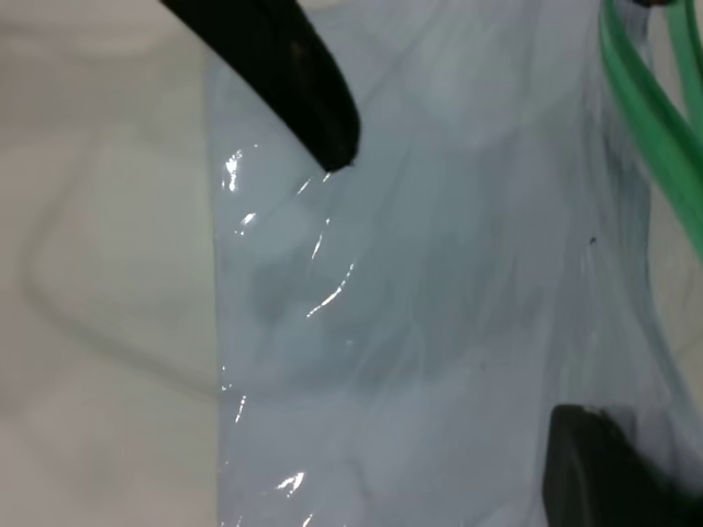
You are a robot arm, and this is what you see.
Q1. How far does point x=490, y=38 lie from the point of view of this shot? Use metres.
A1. 0.323 metres.

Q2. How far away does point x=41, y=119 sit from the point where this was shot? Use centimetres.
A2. 34.7 centimetres.

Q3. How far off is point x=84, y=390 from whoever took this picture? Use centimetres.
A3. 28.2 centimetres.

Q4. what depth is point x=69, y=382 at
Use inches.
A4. 11.2 inches.

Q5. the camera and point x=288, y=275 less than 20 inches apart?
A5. Yes.

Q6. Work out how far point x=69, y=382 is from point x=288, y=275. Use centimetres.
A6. 10.2 centimetres.

